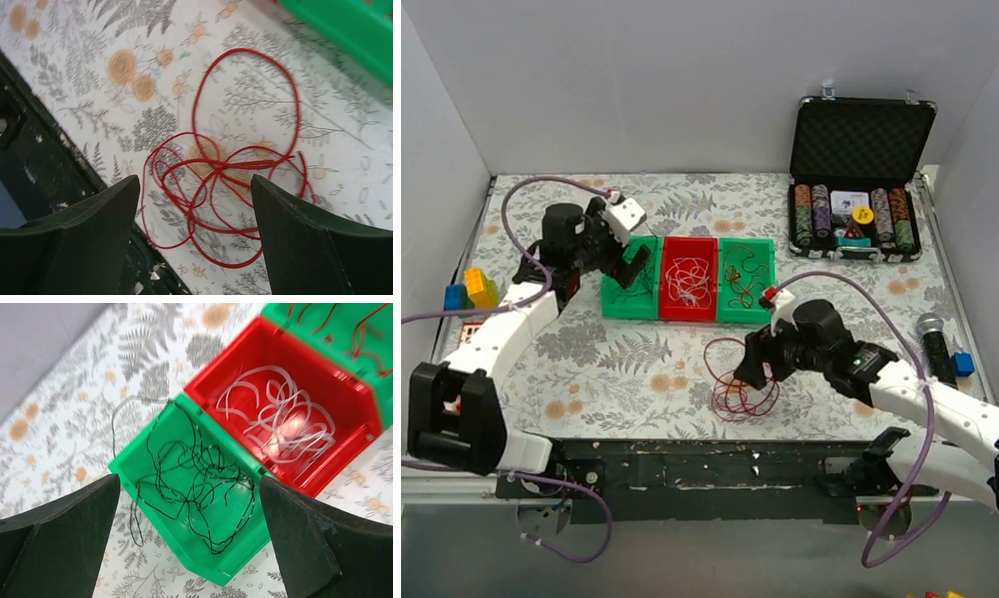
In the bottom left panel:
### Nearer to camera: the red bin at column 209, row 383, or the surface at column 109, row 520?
That's the surface at column 109, row 520.

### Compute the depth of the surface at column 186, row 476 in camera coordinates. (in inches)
The depth is 12.5 in.

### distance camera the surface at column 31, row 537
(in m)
I'd estimate 0.069 m.

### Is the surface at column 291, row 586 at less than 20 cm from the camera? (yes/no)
Yes.

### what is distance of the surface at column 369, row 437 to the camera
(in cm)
It's roughly 24.9 cm from the lens.

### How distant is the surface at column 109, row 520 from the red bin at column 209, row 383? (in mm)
I get 198 mm.

